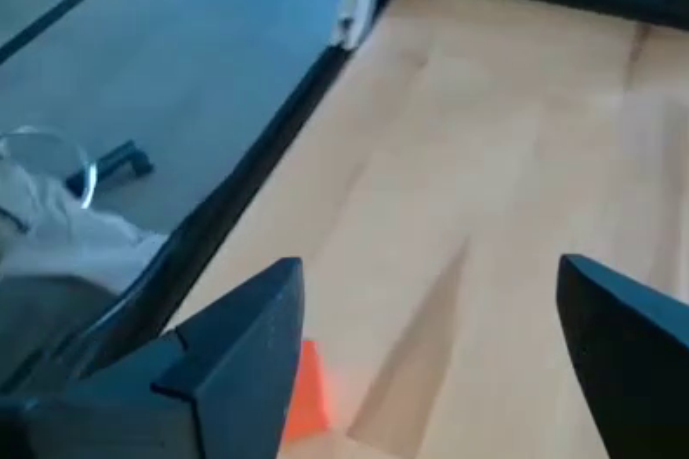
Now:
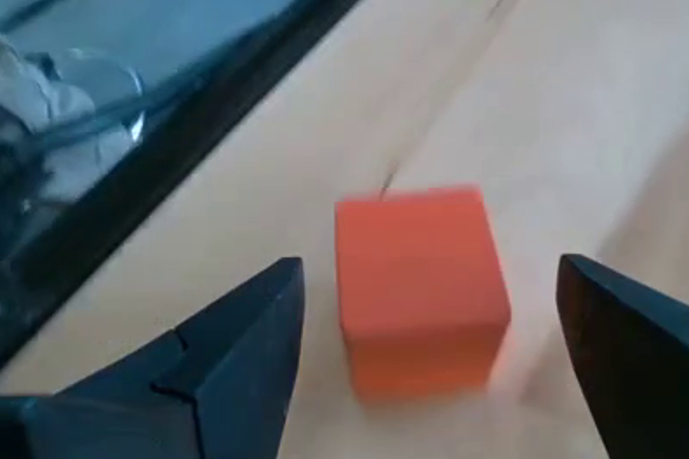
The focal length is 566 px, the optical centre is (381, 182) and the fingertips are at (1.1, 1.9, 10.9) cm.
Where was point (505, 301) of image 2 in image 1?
[319, 380]
